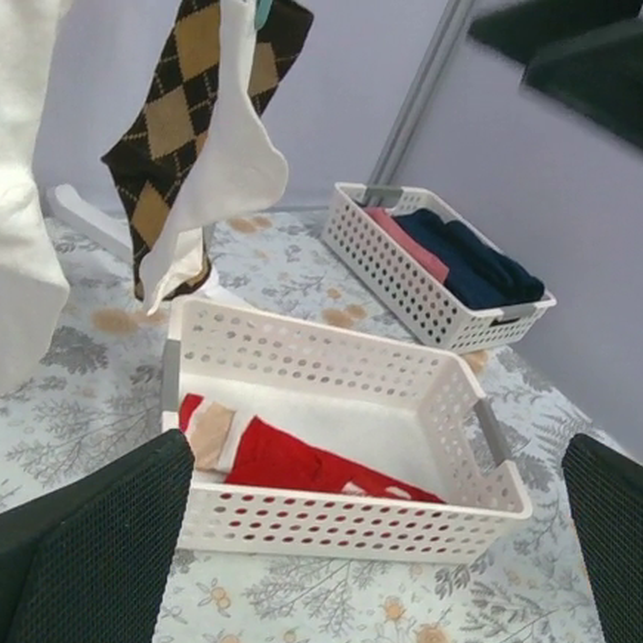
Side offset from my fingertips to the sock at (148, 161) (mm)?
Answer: 174 mm left
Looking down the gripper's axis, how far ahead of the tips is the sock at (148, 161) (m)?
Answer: 0.327 m
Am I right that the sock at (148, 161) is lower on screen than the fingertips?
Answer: no
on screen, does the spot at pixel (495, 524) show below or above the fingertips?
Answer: below
